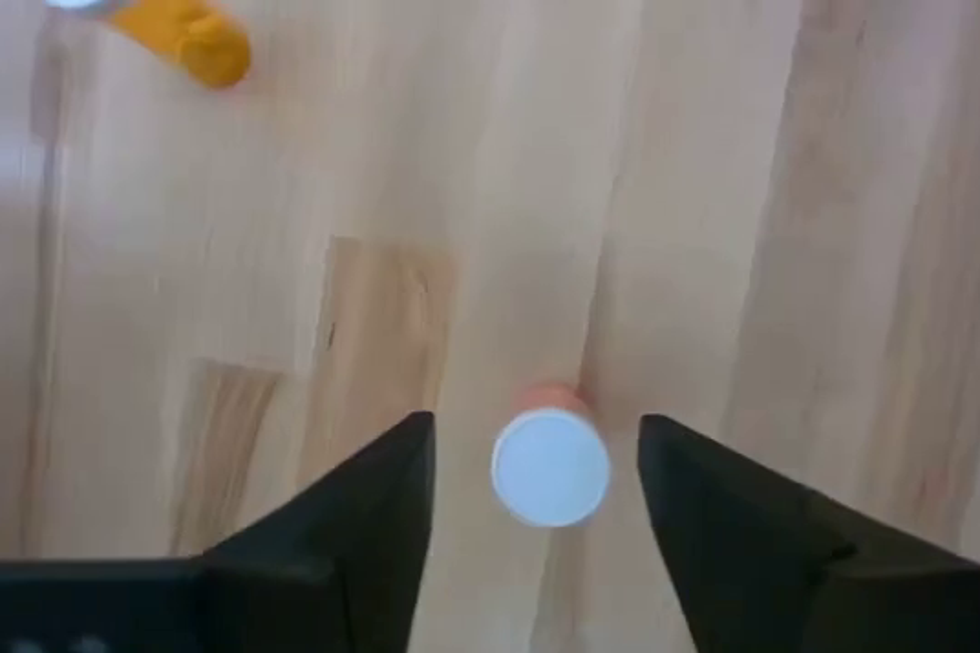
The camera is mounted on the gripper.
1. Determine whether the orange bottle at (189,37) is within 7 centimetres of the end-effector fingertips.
no
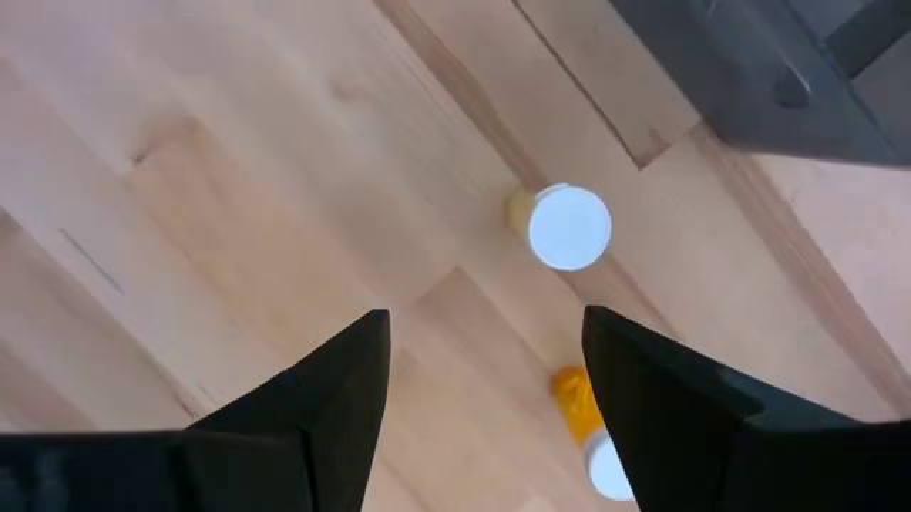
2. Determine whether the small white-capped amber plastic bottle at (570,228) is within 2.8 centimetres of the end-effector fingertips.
no
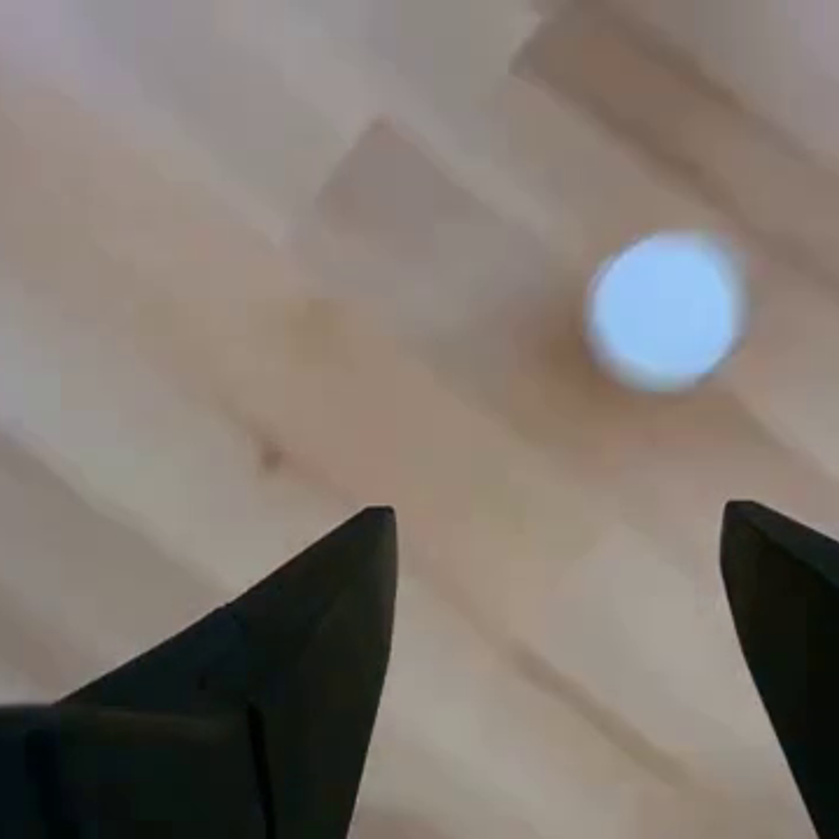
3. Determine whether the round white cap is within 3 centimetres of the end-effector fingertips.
no
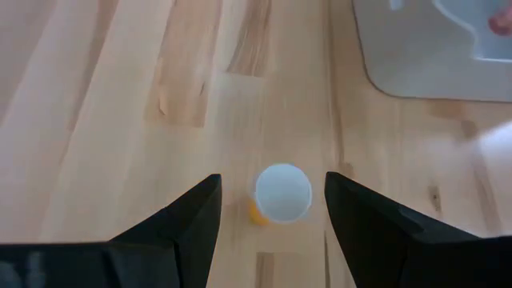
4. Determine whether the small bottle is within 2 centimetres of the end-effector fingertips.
yes
